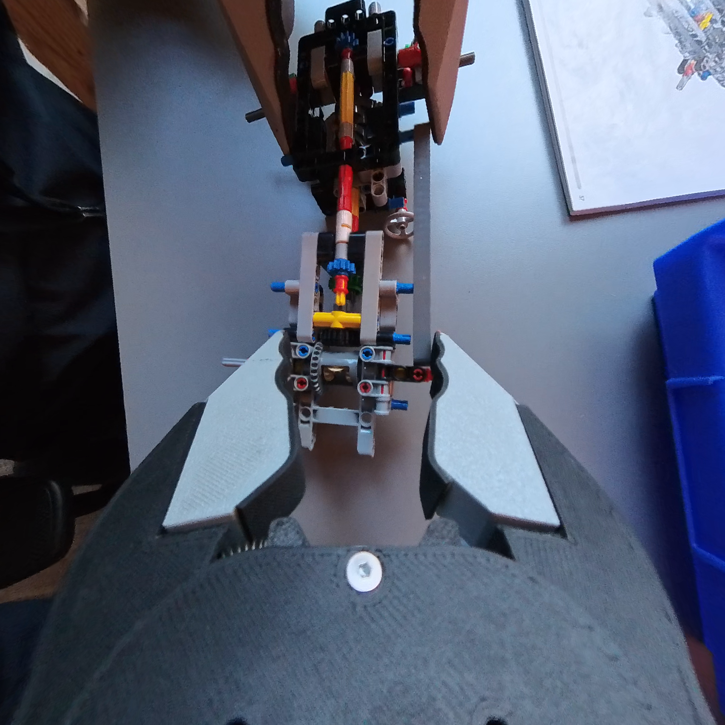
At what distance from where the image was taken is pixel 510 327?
0.605 feet

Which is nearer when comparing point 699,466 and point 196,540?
point 196,540

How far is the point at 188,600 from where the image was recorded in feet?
0.152

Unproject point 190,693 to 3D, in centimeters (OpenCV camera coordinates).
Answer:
(-2.2, 4.2, 3.8)

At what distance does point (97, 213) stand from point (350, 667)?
31.1 centimetres

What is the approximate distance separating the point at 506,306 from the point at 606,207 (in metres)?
0.084

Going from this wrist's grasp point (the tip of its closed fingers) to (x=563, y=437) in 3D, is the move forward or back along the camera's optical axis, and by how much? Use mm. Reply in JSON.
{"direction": "forward", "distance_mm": 21}

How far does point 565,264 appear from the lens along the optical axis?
186mm

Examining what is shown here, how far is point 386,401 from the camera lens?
0.469ft

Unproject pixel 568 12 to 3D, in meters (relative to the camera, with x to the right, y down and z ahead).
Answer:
(0.137, -0.233, 0.203)

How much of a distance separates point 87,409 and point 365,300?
0.897 ft

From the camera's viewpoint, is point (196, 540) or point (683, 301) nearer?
point (196, 540)

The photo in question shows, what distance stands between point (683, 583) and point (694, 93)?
28.5cm

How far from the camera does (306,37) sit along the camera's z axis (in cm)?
16.9

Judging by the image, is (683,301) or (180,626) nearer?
(180,626)

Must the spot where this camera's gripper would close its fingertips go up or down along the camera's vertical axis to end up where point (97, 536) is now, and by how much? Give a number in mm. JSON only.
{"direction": "down", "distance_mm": 47}

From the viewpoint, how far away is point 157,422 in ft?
0.656

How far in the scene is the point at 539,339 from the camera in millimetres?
182

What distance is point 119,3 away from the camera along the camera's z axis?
25.0 centimetres

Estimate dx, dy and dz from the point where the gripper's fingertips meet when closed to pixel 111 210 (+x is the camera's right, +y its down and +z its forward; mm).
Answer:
(-186, -99, 72)

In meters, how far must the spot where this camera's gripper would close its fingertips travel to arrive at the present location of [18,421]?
0.256

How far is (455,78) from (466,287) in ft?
0.327

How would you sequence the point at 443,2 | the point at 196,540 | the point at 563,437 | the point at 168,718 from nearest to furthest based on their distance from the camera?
the point at 168,718 < the point at 196,540 < the point at 443,2 < the point at 563,437

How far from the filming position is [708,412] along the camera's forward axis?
0.424ft

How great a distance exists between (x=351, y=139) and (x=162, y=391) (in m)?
0.190

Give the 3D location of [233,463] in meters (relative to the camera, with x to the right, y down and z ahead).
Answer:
(-0.030, 0.024, 0.072)

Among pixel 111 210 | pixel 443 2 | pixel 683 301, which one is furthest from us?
pixel 111 210
